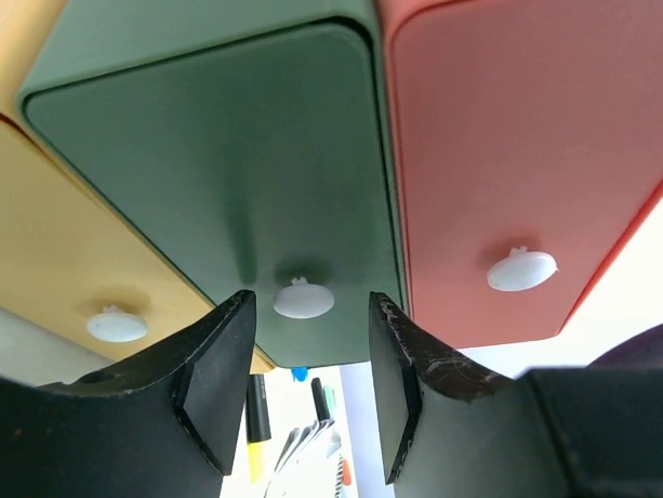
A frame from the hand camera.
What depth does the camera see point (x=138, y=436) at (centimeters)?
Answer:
6.0 cm
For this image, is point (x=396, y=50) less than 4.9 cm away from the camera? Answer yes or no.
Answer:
no
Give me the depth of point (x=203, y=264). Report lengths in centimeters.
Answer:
13.4 cm
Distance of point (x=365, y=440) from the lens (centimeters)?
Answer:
94.8 cm
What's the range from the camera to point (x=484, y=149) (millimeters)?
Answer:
100 mm
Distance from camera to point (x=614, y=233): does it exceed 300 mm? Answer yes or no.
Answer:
no
